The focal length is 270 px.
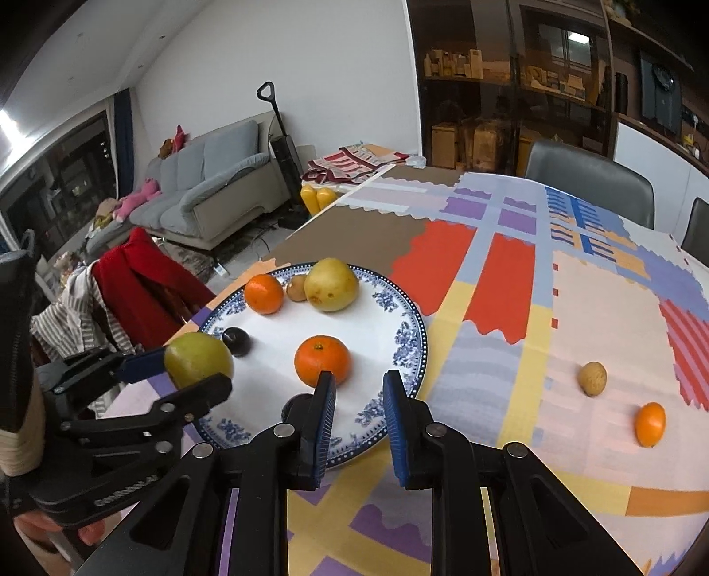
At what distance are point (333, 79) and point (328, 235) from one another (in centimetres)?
155.3

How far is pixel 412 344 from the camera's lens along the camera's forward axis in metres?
0.21

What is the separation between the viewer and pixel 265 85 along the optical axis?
3.999ft

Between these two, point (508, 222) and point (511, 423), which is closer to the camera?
point (511, 423)

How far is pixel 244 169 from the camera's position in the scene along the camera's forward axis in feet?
5.09

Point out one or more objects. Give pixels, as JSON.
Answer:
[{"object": "small brown fruit", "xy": [592, 378]}, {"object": "mandarin", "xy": [650, 424]}]

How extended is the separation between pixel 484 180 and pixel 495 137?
2.462 ft

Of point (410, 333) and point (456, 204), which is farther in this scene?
point (456, 204)

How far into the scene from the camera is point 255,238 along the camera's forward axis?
76.01 inches

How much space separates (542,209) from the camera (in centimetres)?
37.4

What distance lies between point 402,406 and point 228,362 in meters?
0.12

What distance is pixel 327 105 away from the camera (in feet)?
4.57

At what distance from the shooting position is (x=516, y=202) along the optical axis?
15.55 inches

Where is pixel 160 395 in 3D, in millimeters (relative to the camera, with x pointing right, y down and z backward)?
(-195, 88, -205)

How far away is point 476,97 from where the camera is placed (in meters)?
0.88

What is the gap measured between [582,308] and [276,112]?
1.90 m

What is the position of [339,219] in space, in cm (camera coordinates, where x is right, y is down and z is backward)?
(-3.0, -13.2, -40.2)

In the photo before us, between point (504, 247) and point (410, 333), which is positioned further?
point (504, 247)
